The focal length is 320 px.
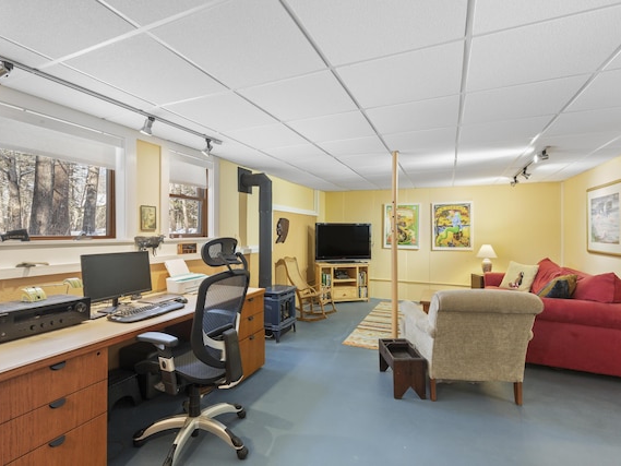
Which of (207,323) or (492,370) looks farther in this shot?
(492,370)

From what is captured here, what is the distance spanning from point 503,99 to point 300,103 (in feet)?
4.85

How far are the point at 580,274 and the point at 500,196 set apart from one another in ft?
7.27

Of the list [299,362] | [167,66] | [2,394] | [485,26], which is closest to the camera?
[2,394]

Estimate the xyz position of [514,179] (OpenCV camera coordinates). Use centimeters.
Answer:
(340, -90, 547)

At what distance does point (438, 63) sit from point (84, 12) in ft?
5.91

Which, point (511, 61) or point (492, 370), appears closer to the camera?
point (511, 61)

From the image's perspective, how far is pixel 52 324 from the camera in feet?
5.99

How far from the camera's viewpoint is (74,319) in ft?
6.34

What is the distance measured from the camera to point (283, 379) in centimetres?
308

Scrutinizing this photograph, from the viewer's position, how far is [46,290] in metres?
2.25

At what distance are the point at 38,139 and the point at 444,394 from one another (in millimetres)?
3868

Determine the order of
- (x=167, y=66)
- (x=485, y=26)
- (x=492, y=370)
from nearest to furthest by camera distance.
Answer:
(x=485, y=26), (x=167, y=66), (x=492, y=370)

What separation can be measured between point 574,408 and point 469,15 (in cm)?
302

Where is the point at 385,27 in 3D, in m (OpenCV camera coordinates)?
(0.36, -0.98, 1.54)

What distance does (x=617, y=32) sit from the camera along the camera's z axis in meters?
1.60

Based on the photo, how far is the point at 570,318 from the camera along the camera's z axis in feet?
10.2

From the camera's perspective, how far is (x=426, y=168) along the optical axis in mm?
4809

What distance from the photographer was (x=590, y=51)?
176 cm

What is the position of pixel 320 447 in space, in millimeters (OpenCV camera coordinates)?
(60, 1412, 2096)

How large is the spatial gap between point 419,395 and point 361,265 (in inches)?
152

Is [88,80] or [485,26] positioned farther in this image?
[88,80]

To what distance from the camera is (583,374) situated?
3256 millimetres
